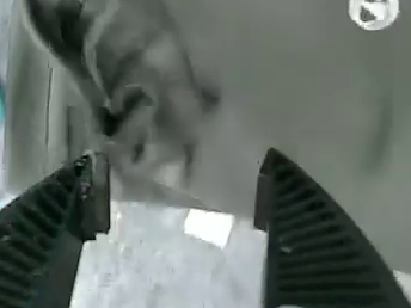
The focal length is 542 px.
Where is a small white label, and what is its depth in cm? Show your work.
Position in the image: (210, 228)
Edge pixels: (187, 216), (229, 233)
Apparent size = sqrt((229 - 187)**2 + (233 - 216)**2) = 45 px
Actual size ~ 1.7 cm
Depth = focal length * actual size / apparent size = 542 * 1.7 / 45 = 20.5 cm
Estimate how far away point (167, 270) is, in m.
0.20
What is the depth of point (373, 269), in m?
0.09
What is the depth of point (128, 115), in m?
0.16
